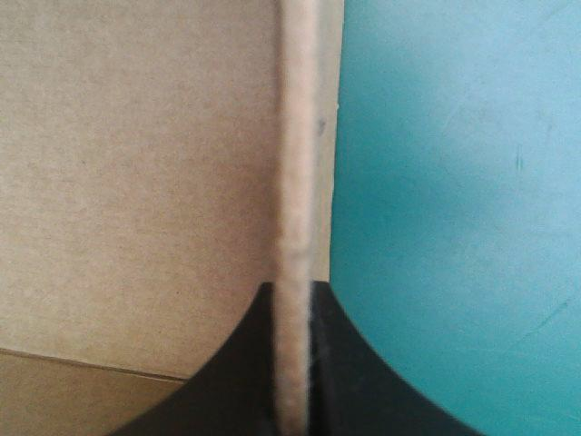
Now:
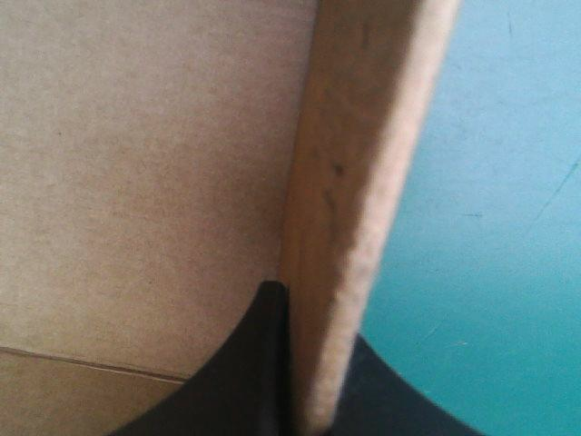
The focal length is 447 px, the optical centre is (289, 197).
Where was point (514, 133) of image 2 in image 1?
[501, 263]
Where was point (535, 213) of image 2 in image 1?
[510, 345]
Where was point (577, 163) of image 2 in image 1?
[563, 307]
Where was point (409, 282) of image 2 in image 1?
hidden
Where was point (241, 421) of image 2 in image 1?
on the gripper
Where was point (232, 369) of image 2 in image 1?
on the gripper
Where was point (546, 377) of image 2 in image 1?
out of view
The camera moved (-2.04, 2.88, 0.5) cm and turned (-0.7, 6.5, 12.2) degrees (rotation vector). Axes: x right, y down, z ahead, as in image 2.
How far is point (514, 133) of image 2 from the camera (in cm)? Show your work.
Match in image 1: (501, 263)
Lens distortion: small
Without the rotation = (501, 263) rotated by (0.7, -6.5, -12.2) degrees = (450, 216)
Shift in y = 216 − 133 = 83 px
Pixels from centre = 216 − 197 = 19 px
Depth = (focal length × move down − pixels from centre × move ahead) ÷ shift = (447 × 2.88 − 19 × 0.5) ÷ 83 = (1287.36 − 9.5) ÷ 83 = 1277.86 ÷ 83 = 15.4 cm
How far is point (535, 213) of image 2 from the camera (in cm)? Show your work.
Match in image 1: (510, 345)
Lens distortion: small
Without the rotation = (510, 345) rotated by (0.7, -6.5, -12.2) degrees = (473, 290)
Shift in y = 290 − 213 = 77 px
Pixels from centre = 290 − 197 = 93 px
Depth = (focal length × move down − pixels from centre × move ahead) ÷ shift = (447 × 2.88 − 93 × 0.5) ÷ 77 = (1287.36 − 46.5) ÷ 77 = 1240.86 ÷ 77 = 16.1 cm
